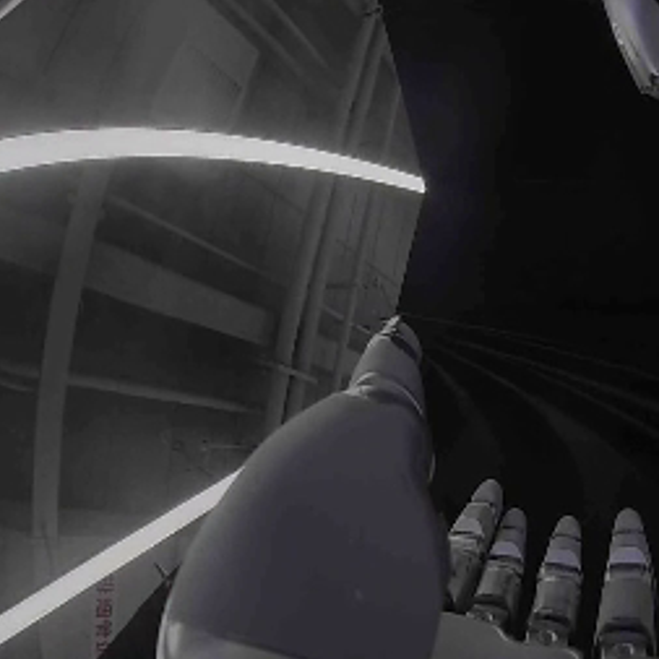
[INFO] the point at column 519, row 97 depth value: 1.150 m
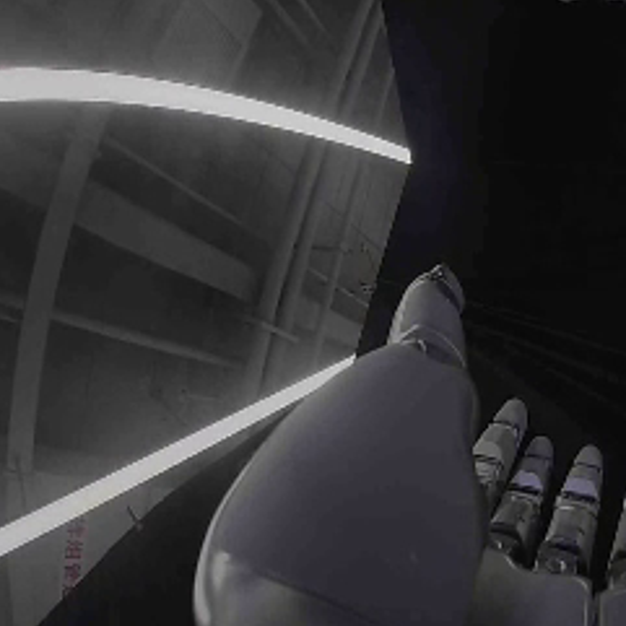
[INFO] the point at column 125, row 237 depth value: 2.005 m
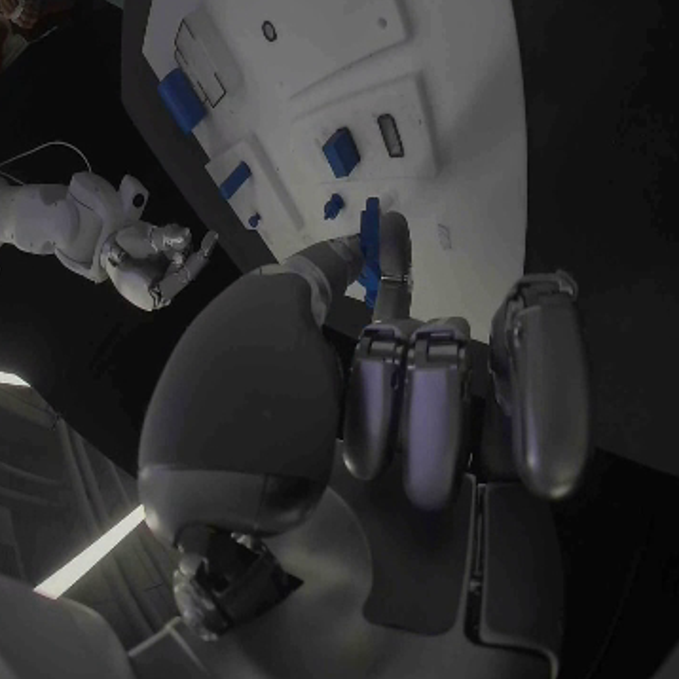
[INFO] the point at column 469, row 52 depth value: 0.077 m
